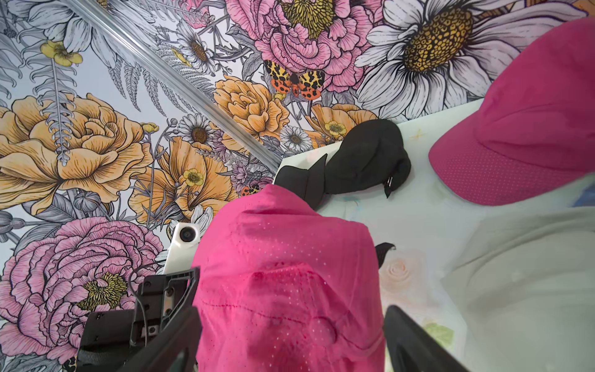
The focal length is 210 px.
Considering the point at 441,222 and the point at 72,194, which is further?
the point at 72,194

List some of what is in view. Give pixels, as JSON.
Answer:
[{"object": "pink cap", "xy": [287, 282]}]

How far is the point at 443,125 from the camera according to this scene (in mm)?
409

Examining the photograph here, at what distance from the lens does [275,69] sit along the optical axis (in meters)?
0.500

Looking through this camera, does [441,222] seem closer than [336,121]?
Yes

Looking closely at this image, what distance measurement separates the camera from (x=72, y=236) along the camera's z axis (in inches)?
19.86

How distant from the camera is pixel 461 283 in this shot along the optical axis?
276mm

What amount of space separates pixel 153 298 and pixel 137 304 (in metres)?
0.018

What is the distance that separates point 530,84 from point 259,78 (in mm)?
510

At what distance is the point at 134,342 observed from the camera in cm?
23.1

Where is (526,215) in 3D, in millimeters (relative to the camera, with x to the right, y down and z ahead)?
(302, 25, 267)

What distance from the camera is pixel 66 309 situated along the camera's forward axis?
49.4cm

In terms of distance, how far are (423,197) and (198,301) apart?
1.240ft

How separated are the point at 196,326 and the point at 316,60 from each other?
0.484 meters

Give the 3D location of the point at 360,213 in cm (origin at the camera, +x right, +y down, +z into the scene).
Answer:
(14.7, 3.8, 45.0)

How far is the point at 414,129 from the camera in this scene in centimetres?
45.0

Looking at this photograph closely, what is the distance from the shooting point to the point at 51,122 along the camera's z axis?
488 mm

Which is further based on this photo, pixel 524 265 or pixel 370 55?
pixel 370 55
